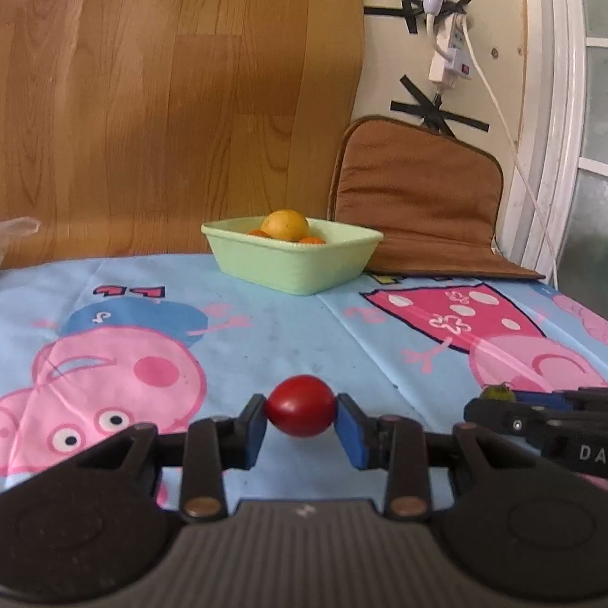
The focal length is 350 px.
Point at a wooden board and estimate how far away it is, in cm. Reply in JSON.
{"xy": [124, 123], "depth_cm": 37.0}
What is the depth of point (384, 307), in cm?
33.4
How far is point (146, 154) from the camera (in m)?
0.406
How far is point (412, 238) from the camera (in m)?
0.574
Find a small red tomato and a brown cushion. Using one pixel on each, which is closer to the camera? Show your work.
Small red tomato: at (300, 406), depth: about 13.8 cm
Brown cushion: at (415, 184), depth: about 53.9 cm
Depths: 13.8 < 53.9
Answer: small red tomato
